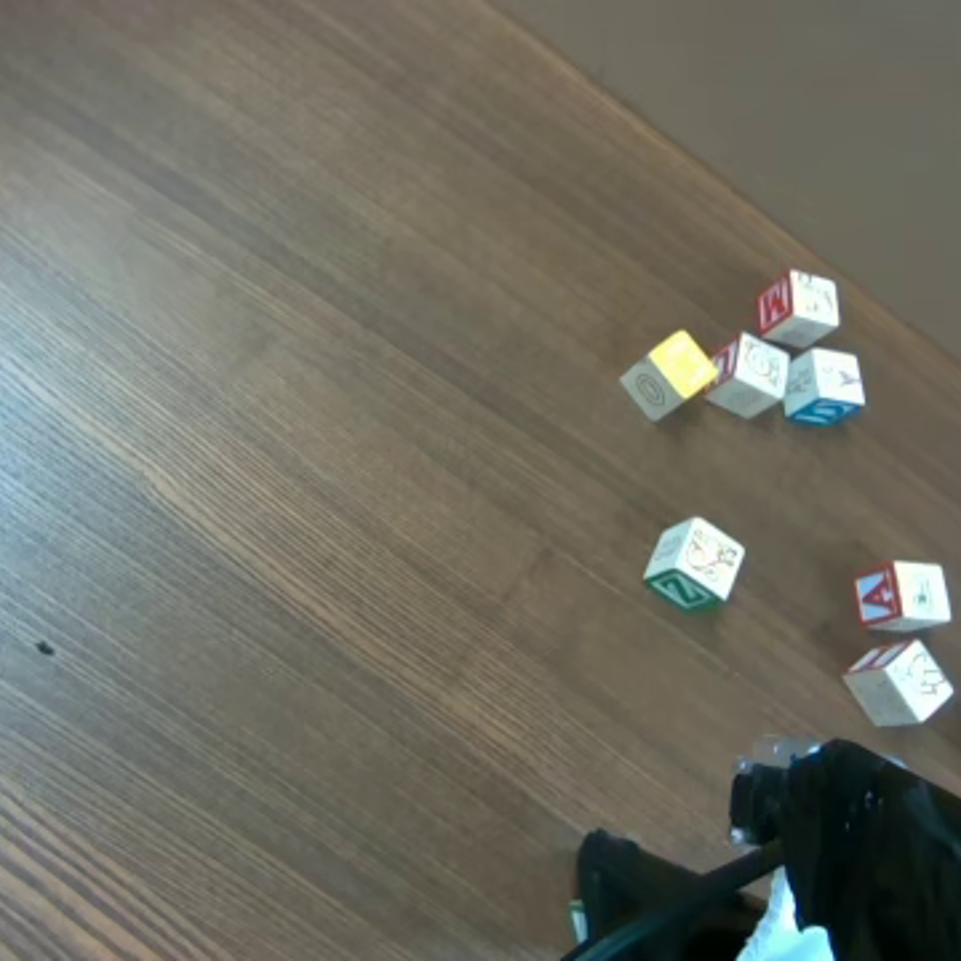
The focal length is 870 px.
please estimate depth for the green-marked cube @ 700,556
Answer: 40.4cm.
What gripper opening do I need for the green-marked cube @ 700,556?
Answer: 3.9cm.
